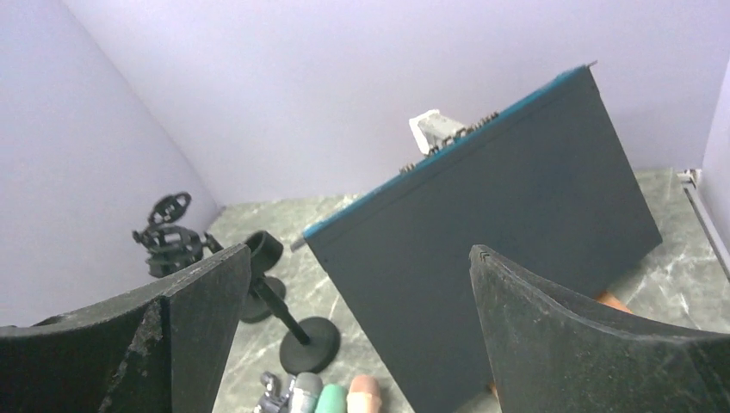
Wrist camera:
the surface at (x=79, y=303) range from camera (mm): 799
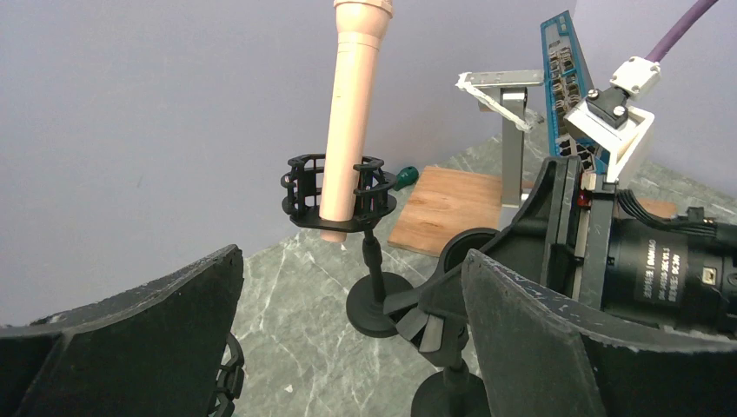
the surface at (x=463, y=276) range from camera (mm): 146
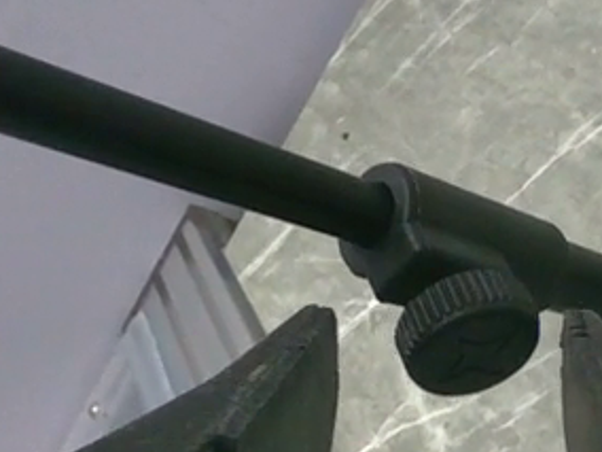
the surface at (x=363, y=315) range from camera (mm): 409
